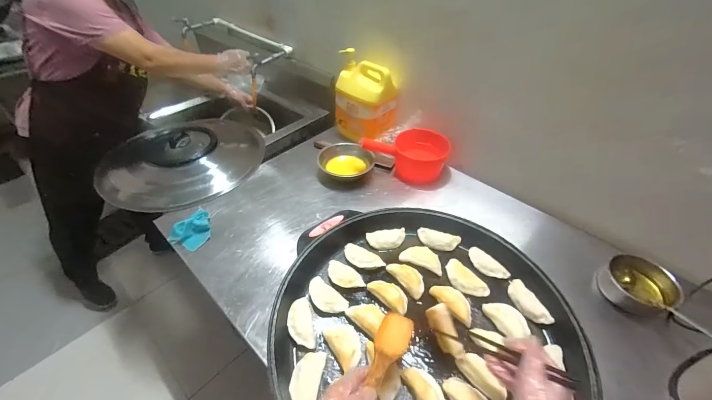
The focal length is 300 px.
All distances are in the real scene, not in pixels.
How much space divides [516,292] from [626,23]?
2.742 ft

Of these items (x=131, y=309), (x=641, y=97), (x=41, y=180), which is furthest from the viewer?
(x=131, y=309)

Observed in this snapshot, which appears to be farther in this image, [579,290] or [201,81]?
[201,81]

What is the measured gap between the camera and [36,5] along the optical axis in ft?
2.704

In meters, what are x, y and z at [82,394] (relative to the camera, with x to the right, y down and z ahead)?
(-1.168, 0.830, 1.293)

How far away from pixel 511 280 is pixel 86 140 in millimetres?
1437

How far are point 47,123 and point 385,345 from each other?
51.85 inches

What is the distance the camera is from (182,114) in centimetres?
131.6

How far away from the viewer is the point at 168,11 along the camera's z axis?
54.45 inches

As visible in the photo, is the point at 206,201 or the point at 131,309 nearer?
the point at 206,201

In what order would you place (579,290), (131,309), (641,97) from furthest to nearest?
(131,309) → (641,97) → (579,290)

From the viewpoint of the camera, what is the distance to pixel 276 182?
0.979 metres

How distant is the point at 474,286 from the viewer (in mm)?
637

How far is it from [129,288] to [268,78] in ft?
4.032

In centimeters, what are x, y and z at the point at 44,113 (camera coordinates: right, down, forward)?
(-104.1, -28.8, 101.3)

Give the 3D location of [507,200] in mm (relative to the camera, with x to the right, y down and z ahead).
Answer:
(449, 1, 900)

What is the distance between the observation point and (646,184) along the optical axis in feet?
2.692

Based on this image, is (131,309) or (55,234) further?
(131,309)

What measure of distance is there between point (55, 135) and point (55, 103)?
0.393ft

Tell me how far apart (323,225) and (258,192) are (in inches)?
12.75

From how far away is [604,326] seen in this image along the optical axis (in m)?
0.657

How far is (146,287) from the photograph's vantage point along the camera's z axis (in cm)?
152.4

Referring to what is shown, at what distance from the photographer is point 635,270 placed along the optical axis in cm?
70.2
